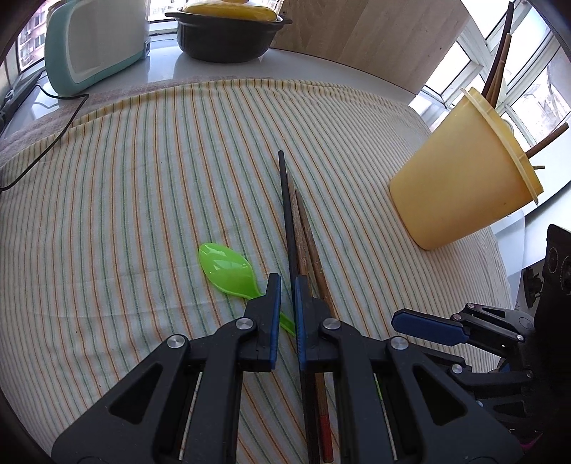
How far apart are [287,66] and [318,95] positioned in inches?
4.02

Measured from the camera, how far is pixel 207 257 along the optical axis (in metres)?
0.126

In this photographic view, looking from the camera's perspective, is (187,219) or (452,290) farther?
(452,290)

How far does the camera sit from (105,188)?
0.118 metres

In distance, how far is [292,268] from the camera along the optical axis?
140 millimetres

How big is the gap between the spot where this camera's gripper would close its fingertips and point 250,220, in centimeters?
5.0

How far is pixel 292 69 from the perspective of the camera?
0.967 ft

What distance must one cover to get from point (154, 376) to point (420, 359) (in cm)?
8.9

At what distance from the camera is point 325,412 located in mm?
99

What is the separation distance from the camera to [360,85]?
1.201 feet

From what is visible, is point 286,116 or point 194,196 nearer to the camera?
point 194,196

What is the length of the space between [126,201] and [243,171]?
0.091 metres

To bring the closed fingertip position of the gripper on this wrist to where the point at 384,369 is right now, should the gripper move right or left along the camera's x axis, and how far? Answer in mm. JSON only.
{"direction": "right", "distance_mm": 36}

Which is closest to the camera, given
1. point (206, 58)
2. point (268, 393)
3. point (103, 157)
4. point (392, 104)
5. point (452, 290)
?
point (268, 393)

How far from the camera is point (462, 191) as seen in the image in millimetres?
132

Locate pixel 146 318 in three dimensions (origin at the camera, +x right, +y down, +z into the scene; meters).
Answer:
(-0.080, 0.051, 0.099)

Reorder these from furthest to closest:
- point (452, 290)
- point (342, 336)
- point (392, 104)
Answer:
1. point (392, 104)
2. point (452, 290)
3. point (342, 336)

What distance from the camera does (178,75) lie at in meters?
0.202

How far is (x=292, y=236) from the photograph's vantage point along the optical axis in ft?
0.490

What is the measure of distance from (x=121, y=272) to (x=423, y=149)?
256 mm

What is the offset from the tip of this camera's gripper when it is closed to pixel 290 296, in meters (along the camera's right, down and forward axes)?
(0.003, 0.008, 0.004)

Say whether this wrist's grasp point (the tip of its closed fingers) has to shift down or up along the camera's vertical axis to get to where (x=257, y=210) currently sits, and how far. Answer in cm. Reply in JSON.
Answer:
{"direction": "up", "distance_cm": 4.8}

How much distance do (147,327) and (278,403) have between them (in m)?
0.089

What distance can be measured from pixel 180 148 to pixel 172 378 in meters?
0.160

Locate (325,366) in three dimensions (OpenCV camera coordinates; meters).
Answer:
(0.014, 0.048, 0.065)

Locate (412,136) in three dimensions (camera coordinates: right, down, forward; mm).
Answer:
(224, -163, 319)

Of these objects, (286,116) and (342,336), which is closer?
(342,336)
